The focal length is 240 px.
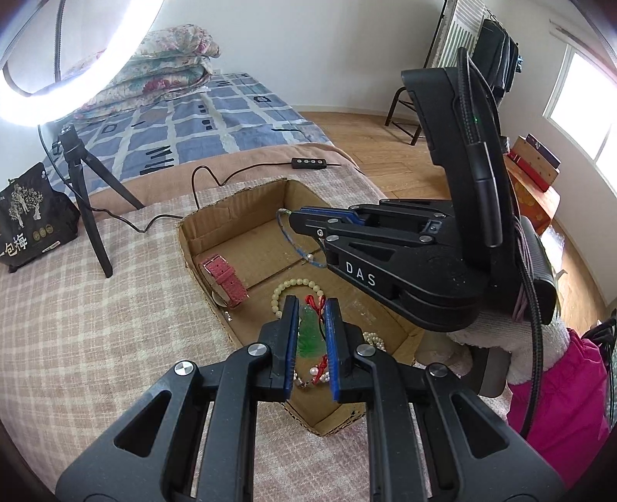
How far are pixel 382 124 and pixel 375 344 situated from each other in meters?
1.835

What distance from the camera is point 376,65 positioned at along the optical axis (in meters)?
1.406

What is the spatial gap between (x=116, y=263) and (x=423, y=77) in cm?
36.7

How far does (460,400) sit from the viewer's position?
50 millimetres

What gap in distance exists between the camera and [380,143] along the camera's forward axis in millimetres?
1394

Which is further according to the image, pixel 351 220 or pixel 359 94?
pixel 359 94

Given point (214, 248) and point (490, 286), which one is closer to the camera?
point (490, 286)

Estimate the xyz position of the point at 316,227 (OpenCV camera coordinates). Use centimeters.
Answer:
(0.4, -1.1, 16.0)

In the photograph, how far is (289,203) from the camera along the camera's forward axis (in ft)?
1.089

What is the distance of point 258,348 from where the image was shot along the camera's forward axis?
79mm

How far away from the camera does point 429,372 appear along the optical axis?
0.211 ft

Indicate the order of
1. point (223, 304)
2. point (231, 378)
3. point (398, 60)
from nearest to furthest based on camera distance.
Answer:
point (231, 378), point (223, 304), point (398, 60)

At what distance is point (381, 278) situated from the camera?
0.094 m

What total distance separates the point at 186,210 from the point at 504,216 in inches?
14.50

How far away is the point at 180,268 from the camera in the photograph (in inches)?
10.47

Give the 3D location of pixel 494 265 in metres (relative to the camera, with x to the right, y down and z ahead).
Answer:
(0.070, 0.008, 0.070)

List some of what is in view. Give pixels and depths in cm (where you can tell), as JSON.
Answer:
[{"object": "pink watch strap", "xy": [225, 280], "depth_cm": 20.4}, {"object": "pale bead bracelet", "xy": [286, 285]}, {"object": "green pendant", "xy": [309, 334], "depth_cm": 11.7}, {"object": "thin blue bangle", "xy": [289, 239]}, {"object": "open cardboard box", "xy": [216, 220], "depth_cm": 27.4}]

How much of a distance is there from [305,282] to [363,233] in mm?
162
